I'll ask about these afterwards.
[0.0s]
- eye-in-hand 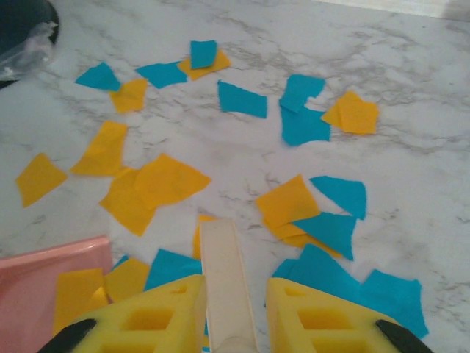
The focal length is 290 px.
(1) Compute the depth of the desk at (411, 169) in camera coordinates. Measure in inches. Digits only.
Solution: 13.2
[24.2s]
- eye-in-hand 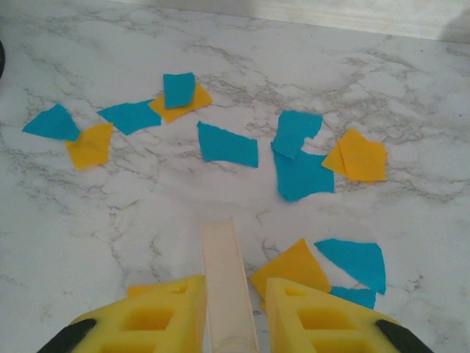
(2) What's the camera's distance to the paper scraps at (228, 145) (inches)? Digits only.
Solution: 12.4
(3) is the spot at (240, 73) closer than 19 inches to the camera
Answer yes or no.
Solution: yes
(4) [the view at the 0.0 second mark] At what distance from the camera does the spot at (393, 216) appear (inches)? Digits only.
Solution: 12.2
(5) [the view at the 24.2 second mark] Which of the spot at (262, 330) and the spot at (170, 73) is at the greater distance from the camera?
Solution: spot at (170, 73)
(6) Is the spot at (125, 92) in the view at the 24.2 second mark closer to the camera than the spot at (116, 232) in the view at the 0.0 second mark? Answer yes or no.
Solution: no
